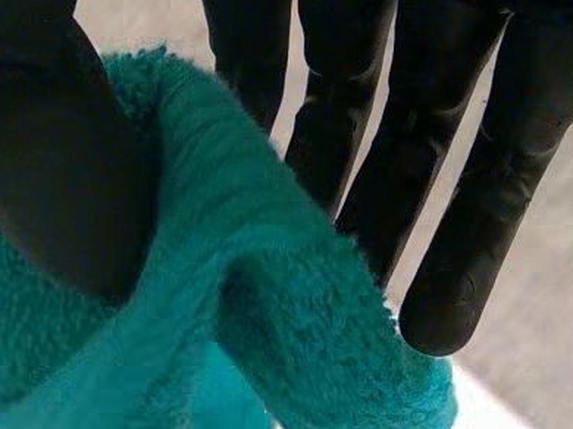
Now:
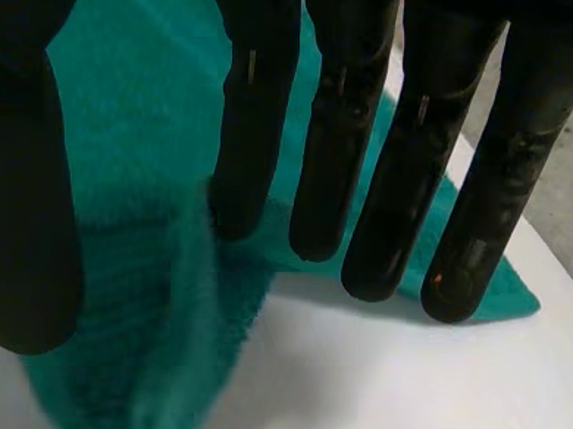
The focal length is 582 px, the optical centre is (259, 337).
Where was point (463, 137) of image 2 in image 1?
hidden
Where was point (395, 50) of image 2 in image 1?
hidden
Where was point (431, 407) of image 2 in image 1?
out of view
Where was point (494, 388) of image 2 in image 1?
out of view
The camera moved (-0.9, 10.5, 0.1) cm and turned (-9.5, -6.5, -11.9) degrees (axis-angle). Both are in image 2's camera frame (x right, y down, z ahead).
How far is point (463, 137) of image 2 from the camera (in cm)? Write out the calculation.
Same point in image 1: hidden, so can't triangulate
Depth ≈ 59.3 cm
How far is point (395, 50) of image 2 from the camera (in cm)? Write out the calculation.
Same point in image 1: hidden, so can't triangulate
Depth ≈ 59.9 cm
